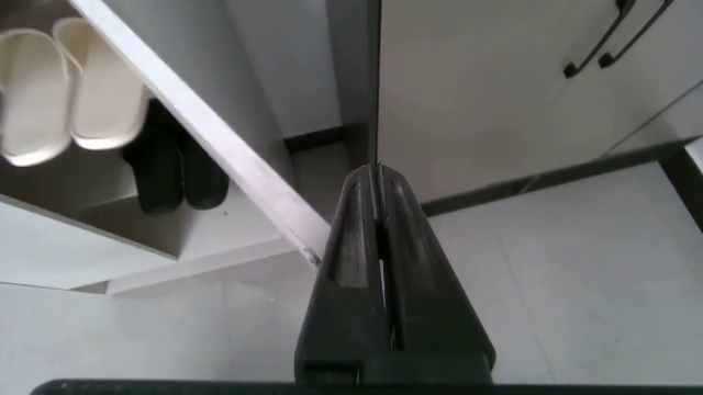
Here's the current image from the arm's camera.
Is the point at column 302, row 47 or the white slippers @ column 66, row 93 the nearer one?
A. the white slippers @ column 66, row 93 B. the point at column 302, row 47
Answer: A
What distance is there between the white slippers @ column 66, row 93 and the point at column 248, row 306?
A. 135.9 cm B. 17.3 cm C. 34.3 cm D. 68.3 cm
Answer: D
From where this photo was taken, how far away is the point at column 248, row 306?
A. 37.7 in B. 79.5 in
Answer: A
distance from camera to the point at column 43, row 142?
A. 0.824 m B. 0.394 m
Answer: B
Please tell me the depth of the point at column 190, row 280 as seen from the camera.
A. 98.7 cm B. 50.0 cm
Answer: A
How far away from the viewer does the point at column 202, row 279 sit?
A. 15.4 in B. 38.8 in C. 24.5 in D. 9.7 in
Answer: B
